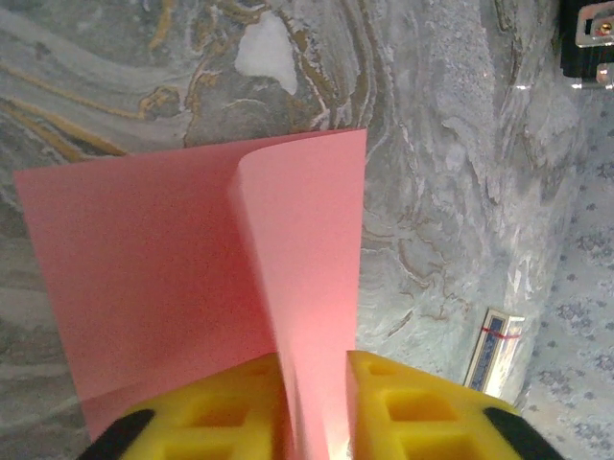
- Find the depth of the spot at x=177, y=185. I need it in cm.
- The depth is 8.7 cm.
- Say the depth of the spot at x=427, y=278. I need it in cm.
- Its depth is about 20.8 cm.
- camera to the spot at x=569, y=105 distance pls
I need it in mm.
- Looks like 365 mm.
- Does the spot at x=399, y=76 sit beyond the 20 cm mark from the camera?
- No.
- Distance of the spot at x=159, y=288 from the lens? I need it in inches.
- Maybe 3.5 in.
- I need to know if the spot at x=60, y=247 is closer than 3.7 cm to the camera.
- No.
